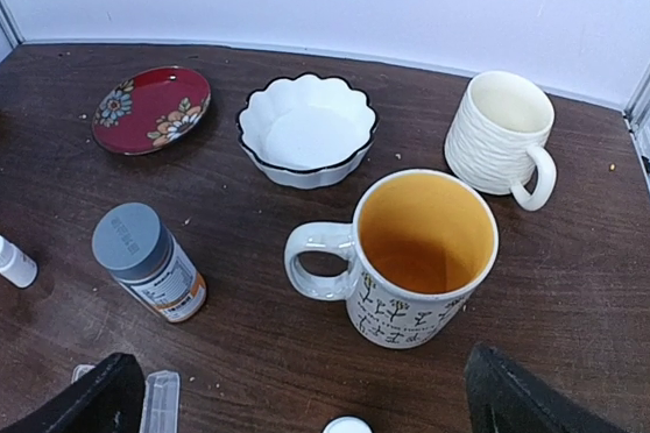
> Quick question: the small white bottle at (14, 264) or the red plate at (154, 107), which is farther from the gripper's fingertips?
The red plate
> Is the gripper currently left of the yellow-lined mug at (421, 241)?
Yes
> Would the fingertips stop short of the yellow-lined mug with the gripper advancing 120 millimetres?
Yes
